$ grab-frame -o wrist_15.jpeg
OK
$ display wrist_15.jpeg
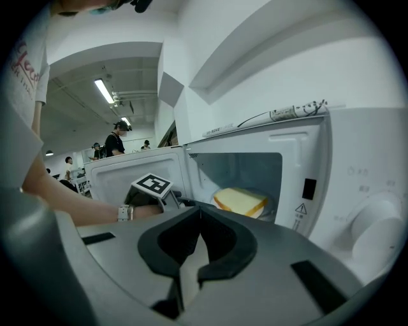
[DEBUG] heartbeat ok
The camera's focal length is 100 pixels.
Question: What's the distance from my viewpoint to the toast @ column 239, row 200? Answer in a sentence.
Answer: The picture puts the toast @ column 239, row 200 at a depth of 0.247m.

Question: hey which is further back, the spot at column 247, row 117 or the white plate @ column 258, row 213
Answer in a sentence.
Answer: In terms of distance to the camera, between the spot at column 247, row 117 and the white plate @ column 258, row 213 the larger belongs to the spot at column 247, row 117.

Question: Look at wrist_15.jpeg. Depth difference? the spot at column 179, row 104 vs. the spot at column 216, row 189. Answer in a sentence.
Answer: Behind the spot at column 216, row 189, at a greater camera distance, sits the spot at column 179, row 104, by 0.387m.

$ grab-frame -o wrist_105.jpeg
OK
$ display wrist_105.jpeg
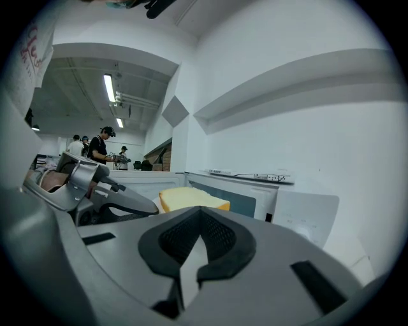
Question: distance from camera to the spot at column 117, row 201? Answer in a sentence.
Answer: The spot at column 117, row 201 sits 0.109m from the camera.

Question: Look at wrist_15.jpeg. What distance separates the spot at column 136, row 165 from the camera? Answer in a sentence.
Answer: Seen from the camera, the spot at column 136, row 165 lies at a depth of 0.266m.

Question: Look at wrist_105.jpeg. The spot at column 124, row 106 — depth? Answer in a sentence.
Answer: The spot at column 124, row 106 appears at a camera distance of 2.601m.

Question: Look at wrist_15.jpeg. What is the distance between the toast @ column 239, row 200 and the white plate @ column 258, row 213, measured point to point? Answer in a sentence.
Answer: The estimated distance from the white plate @ column 258, row 213 to the toast @ column 239, row 200 is 0.063m.

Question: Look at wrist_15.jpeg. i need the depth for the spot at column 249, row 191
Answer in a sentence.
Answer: The spot at column 249, row 191 sits 0.280m from the camera.

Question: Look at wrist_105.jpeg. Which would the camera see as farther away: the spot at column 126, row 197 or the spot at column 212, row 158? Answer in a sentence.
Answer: For the spot at column 126, row 197 versus the spot at column 212, row 158, the deeper object is the spot at column 212, row 158.

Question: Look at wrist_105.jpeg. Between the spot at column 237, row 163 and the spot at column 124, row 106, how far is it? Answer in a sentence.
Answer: The spot at column 124, row 106 and the spot at column 237, row 163 sit about 4.148m from each other.

